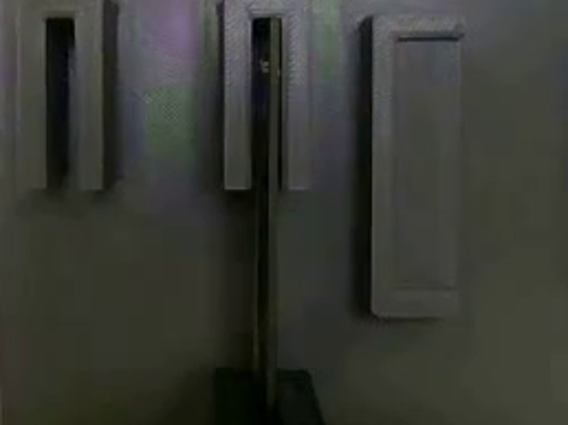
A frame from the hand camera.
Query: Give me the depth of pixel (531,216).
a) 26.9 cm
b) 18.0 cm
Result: b
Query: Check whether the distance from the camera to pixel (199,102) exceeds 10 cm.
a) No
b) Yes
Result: b
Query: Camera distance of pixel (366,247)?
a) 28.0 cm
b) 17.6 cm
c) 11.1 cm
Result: b
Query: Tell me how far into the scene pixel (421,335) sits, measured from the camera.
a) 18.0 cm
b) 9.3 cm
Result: a
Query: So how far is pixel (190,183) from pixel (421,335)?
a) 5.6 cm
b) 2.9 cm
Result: a
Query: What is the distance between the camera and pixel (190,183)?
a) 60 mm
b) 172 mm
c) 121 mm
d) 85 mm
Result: b
